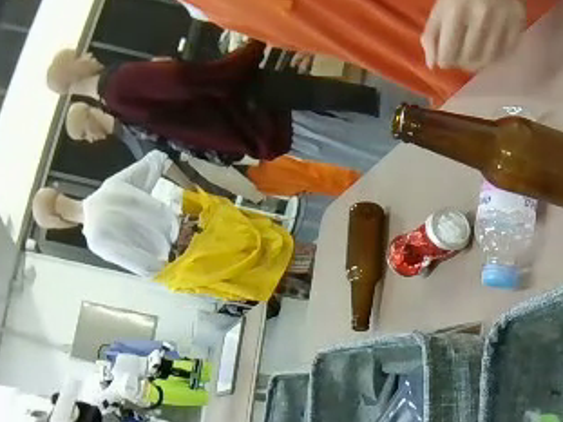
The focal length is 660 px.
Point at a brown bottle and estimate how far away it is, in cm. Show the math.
Location: (527, 158)
Edges: (503, 189), (526, 120)
Size in pixels = √((526 − 503)² + (189 − 120)²) = 73 px
Real size ≈ 5.1 cm
Depth = focal length × real size ÷ size in pixels = 660 × 5.1 ÷ 73 = 46.1 cm
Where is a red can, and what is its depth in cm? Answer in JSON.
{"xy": [442, 236], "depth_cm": 69.2}
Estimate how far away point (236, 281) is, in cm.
255.3
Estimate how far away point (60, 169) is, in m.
4.51
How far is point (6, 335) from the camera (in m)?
4.46
